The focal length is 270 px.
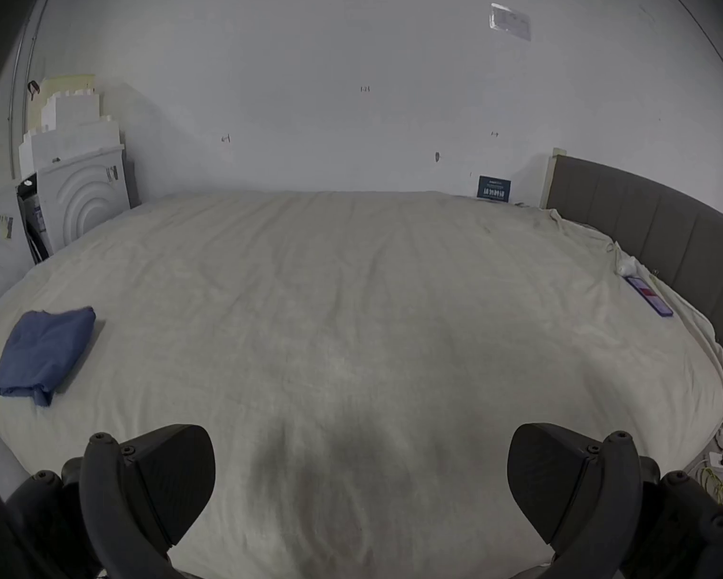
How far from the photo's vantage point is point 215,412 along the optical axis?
21.1cm

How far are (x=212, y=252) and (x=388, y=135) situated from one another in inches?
36.17

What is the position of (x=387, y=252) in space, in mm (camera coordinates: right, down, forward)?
(50, -71, 520)

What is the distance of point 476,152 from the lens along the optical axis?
3.520 feet

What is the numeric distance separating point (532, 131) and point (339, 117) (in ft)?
3.02

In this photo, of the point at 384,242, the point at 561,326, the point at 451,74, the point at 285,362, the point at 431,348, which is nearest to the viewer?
the point at 285,362

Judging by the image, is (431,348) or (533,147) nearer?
(431,348)

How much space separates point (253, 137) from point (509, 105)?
1194 mm

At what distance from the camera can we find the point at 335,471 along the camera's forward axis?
182 mm

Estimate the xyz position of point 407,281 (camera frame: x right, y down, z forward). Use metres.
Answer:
(0.075, -0.012, 0.430)

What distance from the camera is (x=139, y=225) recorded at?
0.68m

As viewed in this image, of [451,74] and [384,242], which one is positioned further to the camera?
[451,74]

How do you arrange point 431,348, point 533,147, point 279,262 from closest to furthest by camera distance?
point 431,348 → point 279,262 → point 533,147

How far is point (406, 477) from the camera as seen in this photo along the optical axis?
18.1 centimetres

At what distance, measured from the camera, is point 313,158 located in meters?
1.10

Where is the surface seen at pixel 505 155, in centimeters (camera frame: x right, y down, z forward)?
(68.5, -64.3, 106.9)

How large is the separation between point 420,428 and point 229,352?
22.0 centimetres

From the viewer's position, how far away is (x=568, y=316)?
368 mm

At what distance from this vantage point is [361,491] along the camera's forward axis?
169 millimetres

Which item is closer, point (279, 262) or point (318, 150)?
point (279, 262)

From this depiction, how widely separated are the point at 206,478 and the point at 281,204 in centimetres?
87.7

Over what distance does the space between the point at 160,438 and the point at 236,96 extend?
136.6cm

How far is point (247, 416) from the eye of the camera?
0.706ft
